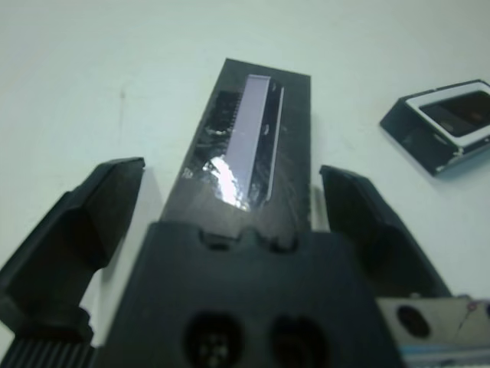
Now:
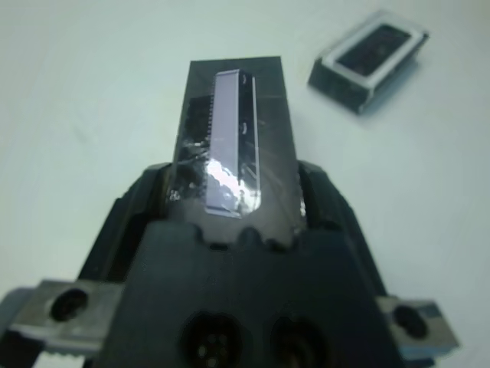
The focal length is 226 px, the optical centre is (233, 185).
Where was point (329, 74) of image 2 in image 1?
[413, 116]
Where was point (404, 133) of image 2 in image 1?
[485, 215]
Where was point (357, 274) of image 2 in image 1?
on the gripper
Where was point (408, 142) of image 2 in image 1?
[488, 227]
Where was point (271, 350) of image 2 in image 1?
on the gripper
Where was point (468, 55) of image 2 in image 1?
out of view
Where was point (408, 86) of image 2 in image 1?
out of view
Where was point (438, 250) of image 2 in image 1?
out of view
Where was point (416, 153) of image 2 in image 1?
out of view
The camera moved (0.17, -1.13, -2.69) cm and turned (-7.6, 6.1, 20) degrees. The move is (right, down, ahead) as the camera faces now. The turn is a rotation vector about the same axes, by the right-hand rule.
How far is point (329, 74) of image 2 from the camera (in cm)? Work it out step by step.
Same point in image 1: (413, 116)
Lens distortion: small
Corrected for the turn = (413, 116) rotated by (7.6, -6.1, -20) degrees = (349, 34)
Disparity in y = 34 - 74 = -40 px
Pixels from centre = 34 - 185 = -151 px
Depth = (focal length * move down - pixels from centre * move ahead) / disparity = (226 * (-1.13) - (-151) * (-2.69)) / (-40) = (-255.38 - 406.19) / (-40) = -661.57 / (-40) = 16.5 cm
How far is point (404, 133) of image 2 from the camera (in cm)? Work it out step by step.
Same point in image 1: (485, 215)
Lens distortion: too large to triangulate
Estimated depth ~ 17.3 cm
